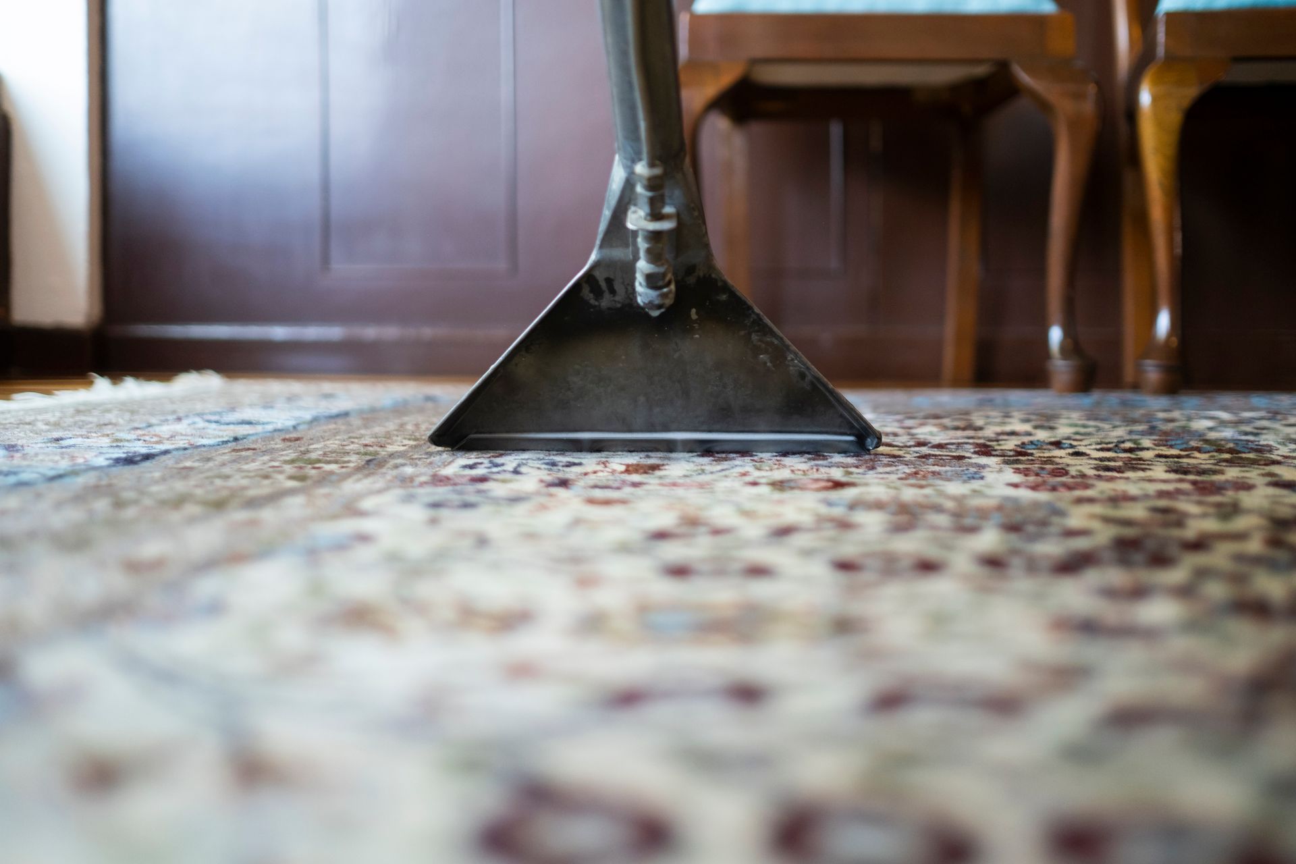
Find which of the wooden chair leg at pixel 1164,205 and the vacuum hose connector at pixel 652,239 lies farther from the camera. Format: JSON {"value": "wooden chair leg"}
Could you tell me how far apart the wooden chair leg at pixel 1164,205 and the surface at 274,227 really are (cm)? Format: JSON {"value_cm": 112}
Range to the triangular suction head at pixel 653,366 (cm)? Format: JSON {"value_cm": 95}
